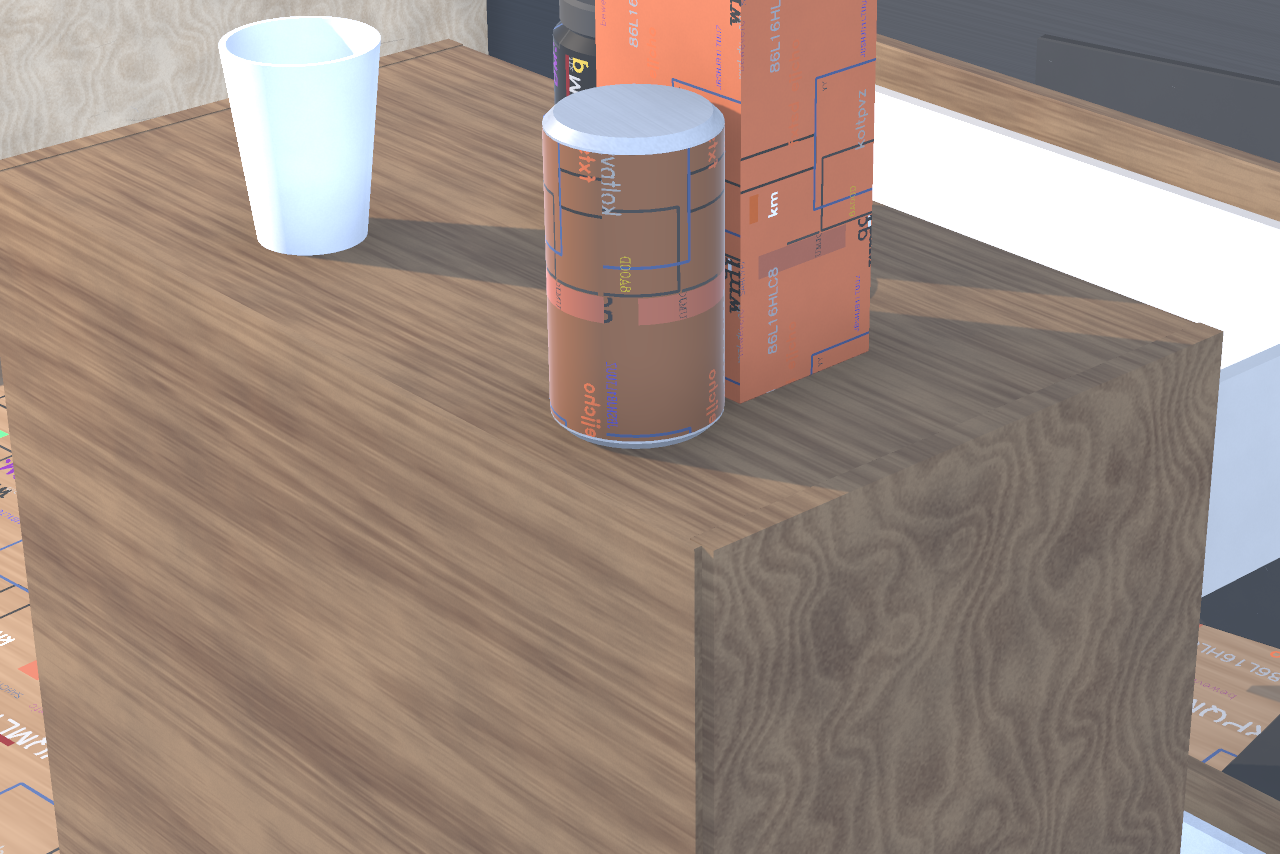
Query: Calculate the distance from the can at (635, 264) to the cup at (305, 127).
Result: About 23 centimeters apart.
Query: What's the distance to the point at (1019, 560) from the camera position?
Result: Depth: 111 centimeters.
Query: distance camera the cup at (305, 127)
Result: 121 centimeters.
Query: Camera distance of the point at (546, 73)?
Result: That's 267 centimeters.
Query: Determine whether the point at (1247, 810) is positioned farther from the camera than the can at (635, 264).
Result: yes
